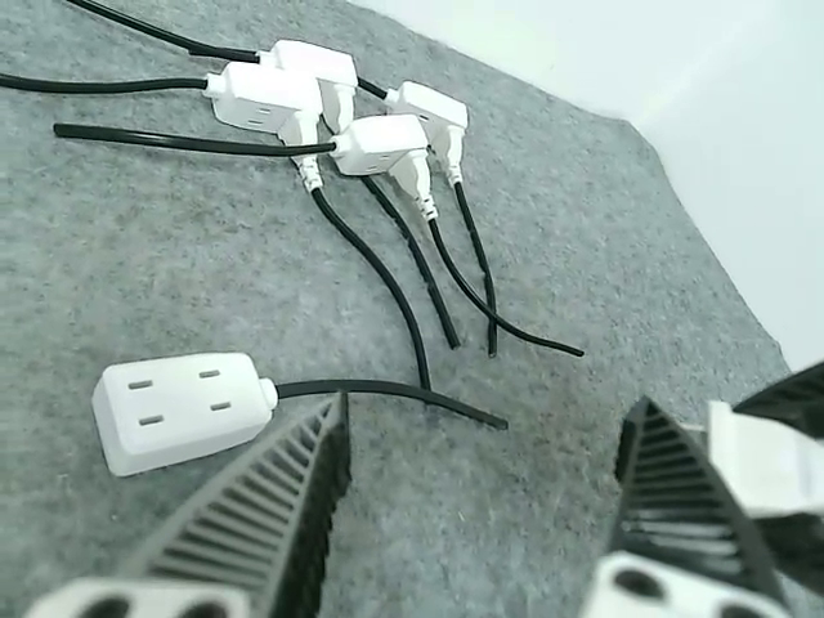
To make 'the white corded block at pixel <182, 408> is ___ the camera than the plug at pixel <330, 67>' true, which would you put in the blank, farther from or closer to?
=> closer to
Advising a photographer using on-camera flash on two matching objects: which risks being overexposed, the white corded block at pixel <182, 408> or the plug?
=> the white corded block
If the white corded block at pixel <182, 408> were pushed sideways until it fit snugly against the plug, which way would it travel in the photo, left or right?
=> right
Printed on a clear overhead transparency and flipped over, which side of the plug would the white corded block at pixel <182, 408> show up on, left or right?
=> right
